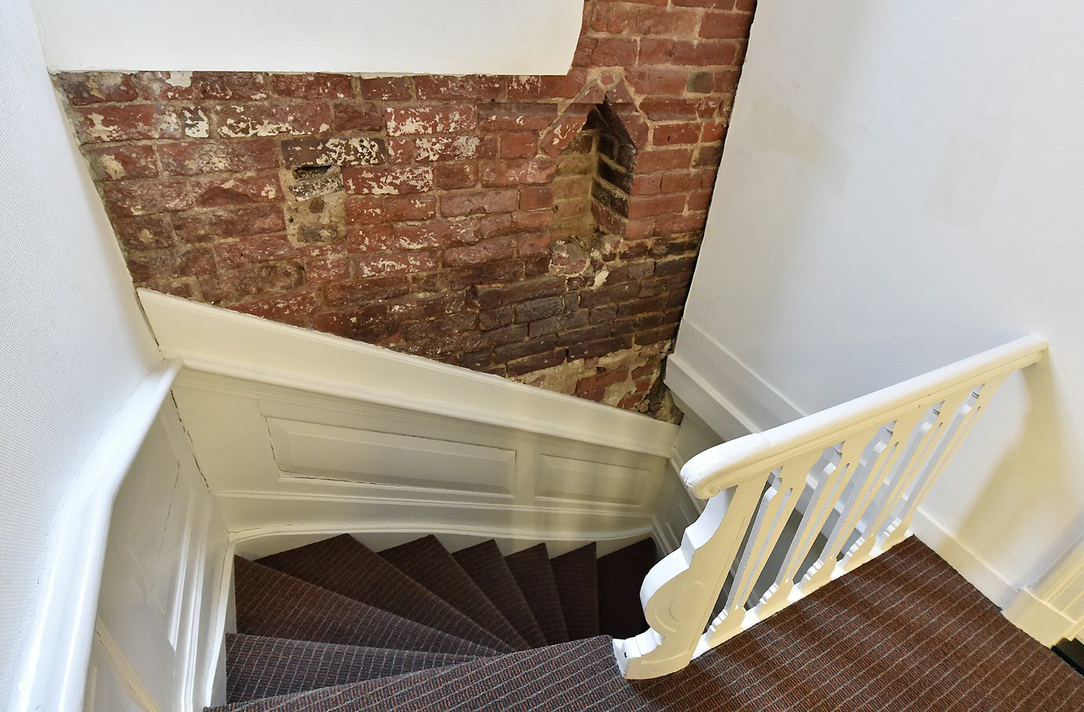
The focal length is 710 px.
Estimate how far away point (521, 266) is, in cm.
163.1
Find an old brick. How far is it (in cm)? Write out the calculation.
Location: (218, 156)
Opposite edges: (159, 158), (277, 155)
Size in pixels = √((277 - 159)² + (158 - 155)²) = 118 px
Actual size ≈ 20.8 cm
Depth = focal length · actual size / size in pixels = 710 · 20.8 / 118 = 125.2 cm
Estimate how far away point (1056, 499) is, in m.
1.26
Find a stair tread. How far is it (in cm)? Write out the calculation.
Location: (328, 616)
Opposite edges: (234, 590), (495, 652)
Size in pixels = √((495 - 234)² + (652 - 590)²) = 268 px
Actual size ≈ 60.7 cm
Depth = focal length · actual size / size in pixels = 710 · 60.7 / 268 = 160.8 cm
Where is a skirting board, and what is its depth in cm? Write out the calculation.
Location: (386, 377)
Opposite edges: (147, 316), (672, 441)
Size in pixels = √((672 - 147)² + (441 - 316)²) = 540 px
Actual size ≈ 120.3 cm
Depth = focal length · actual size / size in pixels = 710 · 120.3 / 540 = 158.2 cm
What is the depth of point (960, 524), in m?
1.41
